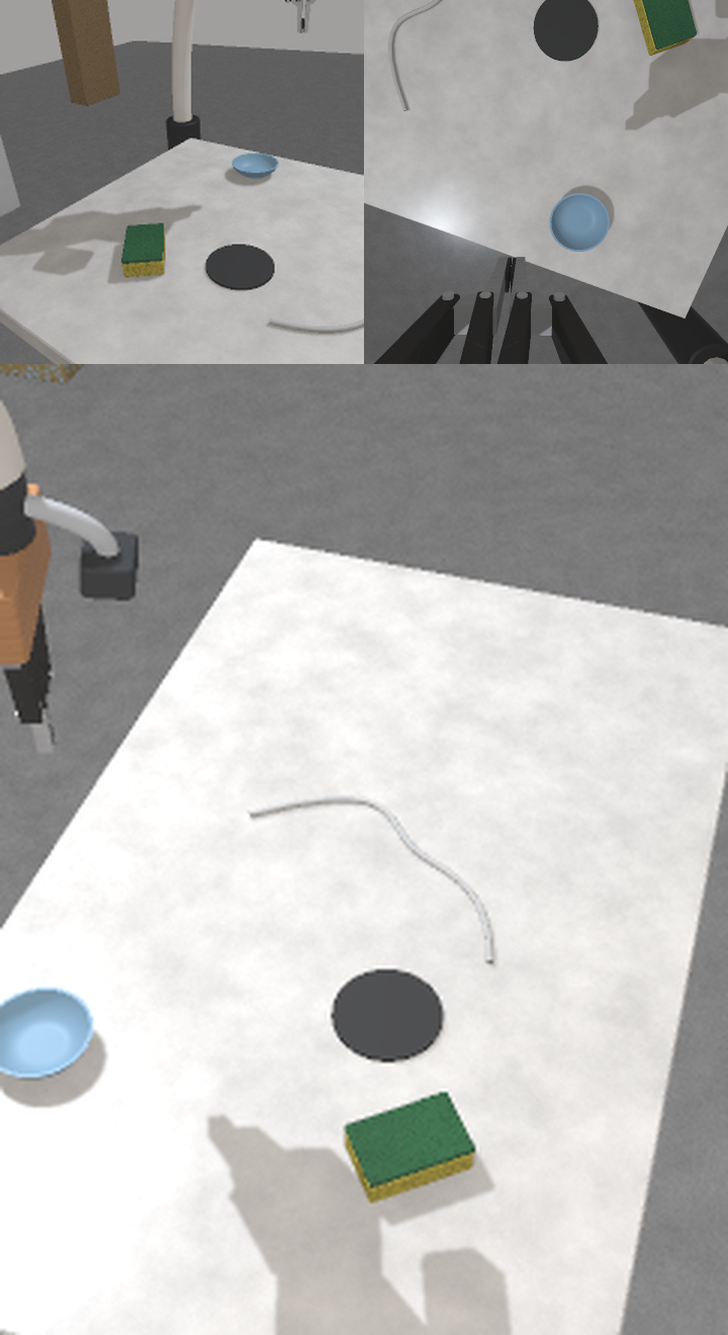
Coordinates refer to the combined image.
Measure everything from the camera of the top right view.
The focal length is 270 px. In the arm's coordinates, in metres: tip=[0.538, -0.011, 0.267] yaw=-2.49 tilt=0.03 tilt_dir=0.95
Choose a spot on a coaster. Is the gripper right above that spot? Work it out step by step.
Coaster: pixel (565, 28)
Where the gripper would land: (529, 194)
Offset right in the image ~ 0.050 m
Offset up in the image ~ 0.250 m
Image right, in the arm's axes = (cos(yaw), sin(yaw)) = (cos(-2.49), sin(-2.49)) = (-0.795, -0.606)
Image up, in the arm's axes = (-sin(yaw), cos(yaw)) = (0.606, -0.795)
Move = offset right * image right + offset up * image up = 0.050 * (-0.795, -0.606) + 0.250 * (0.606, -0.795) = (0.112, -0.229) m
Goal = tip + move = (0.538, -0.011) + (0.112, -0.229) = (0.650, -0.240) m
Length of the move = sqrt(0.112**2 + (-0.229)**2) = 0.255 m
Lined up (within 0.02 m)? 0.255 >= 0.02, so no
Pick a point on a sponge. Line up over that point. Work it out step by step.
Sponge: pixel (665, 23)
Where the gripper would land: (529, 194)
Offset right in the image ~ 0.185 m
Offset up in the image ~ 0.246 m
Image right, in the arm's axes = (cos(yaw), sin(yaw)) = (cos(-2.49), sin(-2.49)) = (-0.795, -0.606)
Image up, in the arm's axes = (-sin(yaw), cos(yaw)) = (0.606, -0.795)
Move = offset right * image right + offset up * image up = 0.185 * (-0.795, -0.606) + 0.246 * (0.606, -0.795) = (0.002, -0.308) m
Goal = tip + move = (0.538, -0.011) + (0.002, -0.308) = (0.540, -0.319) m
Length of the move = sqrt(0.002**2 + (-0.308)**2) = 0.308 m
Lined up to begin with (within 0.02 m)? 0.308 >= 0.02, so no
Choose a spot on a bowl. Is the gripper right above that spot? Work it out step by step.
Bowl: pixel (579, 222)
Where the gripper would land: (529, 194)
Offset right in the image ~ 0.082 m
Offset up in the image ~ -0.041 m
Image right, in the arm's axes = (cos(yaw), sin(yaw)) = (cos(-2.49), sin(-2.49)) = (-0.795, -0.606)
Image up, in the arm's axes = (-sin(yaw), cos(yaw)) = (0.606, -0.795)
Move = offset right * image right + offset up * image up = 0.082 * (-0.795, -0.606) + (-0.041) * (0.606, -0.795) = (-0.090, -0.017) m
Goal = tip + move = (0.538, -0.011) + (-0.090, -0.017) = (0.448, -0.028) m
Length of the move = sqrt((-0.090)**2 + (-0.017)**2) = 0.092 m
Lined up (within 0.02 m)? 0.092 >= 0.02, so no
